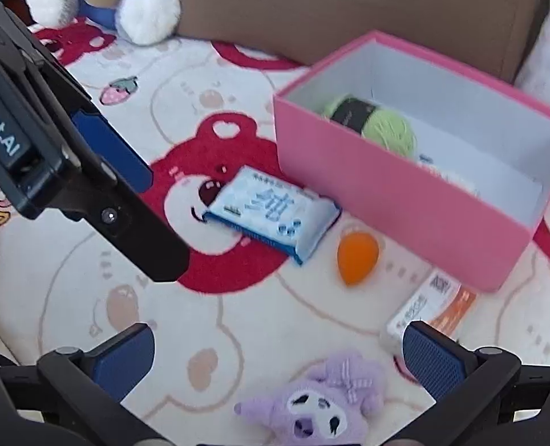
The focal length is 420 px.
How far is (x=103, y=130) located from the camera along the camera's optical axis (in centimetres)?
20.4

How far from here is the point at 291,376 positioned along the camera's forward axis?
1.129 feet

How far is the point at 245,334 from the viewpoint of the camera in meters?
0.371

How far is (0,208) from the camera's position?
45.9 cm

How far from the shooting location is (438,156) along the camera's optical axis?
510 mm

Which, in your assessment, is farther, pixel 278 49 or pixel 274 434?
pixel 278 49

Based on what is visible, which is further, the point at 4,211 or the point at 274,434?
the point at 4,211

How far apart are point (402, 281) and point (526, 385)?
0.339m

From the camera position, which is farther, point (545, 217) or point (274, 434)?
point (545, 217)

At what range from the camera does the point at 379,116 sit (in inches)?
17.56

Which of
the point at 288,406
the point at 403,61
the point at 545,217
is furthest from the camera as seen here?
the point at 403,61

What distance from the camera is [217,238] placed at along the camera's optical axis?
445 mm

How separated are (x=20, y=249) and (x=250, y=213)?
0.874 feet

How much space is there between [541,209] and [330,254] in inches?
8.53

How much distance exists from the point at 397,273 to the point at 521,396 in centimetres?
34.4

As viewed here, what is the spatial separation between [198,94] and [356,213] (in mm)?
321

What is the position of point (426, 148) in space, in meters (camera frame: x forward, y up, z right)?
(0.522, 0.098, 0.196)

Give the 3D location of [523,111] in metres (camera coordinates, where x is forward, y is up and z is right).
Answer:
(0.428, 0.133, 0.292)

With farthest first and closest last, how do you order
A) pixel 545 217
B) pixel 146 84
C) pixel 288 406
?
pixel 146 84 → pixel 545 217 → pixel 288 406

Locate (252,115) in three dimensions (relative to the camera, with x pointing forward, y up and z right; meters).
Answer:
(0.578, 0.149, -0.031)

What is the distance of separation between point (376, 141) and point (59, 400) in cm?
41.6

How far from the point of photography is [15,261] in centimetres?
41.0

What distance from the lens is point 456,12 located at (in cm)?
44.1
